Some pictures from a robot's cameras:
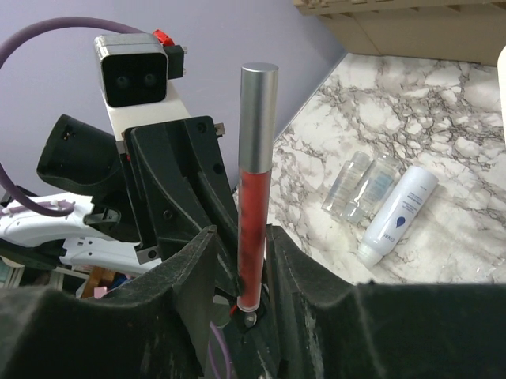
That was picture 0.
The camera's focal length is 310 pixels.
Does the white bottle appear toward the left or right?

right

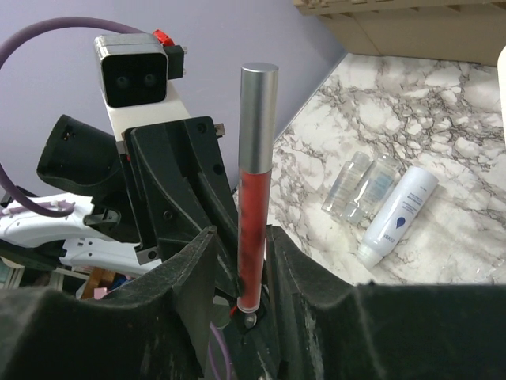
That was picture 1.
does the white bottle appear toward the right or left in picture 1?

right

